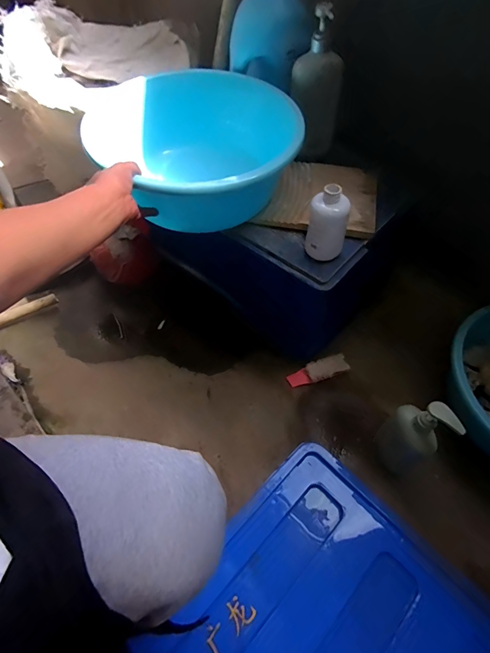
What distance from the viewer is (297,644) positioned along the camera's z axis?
530mm

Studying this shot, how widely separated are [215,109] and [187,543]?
0.744 meters

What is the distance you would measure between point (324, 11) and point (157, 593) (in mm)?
808

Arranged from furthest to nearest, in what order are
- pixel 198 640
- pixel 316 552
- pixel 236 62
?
pixel 236 62
pixel 316 552
pixel 198 640

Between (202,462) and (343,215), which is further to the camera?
(343,215)

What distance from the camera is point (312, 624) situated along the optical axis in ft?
1.786

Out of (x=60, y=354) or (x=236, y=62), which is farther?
(x=60, y=354)

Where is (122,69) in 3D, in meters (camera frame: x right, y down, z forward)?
(-0.284, -0.594, 0.809)

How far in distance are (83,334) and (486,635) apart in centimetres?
94.5

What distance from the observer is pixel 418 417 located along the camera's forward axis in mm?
572

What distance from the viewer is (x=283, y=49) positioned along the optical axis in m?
0.680

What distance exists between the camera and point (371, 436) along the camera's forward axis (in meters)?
0.731

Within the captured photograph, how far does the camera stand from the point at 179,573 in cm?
26.3

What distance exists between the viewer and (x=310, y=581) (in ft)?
1.879

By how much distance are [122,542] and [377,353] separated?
0.788 m

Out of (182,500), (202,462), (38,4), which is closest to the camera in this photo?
(182,500)

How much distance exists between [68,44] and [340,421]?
1116 millimetres

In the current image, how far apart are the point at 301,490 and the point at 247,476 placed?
0.104 metres

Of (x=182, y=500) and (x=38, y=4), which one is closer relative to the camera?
(x=182, y=500)

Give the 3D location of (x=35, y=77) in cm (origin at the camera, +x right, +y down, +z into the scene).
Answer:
(-46.2, -55.1, 77.6)

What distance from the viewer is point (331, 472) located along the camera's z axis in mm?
669

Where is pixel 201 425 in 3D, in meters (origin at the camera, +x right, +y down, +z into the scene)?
(-0.087, 0.200, 0.708)

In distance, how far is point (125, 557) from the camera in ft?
0.853
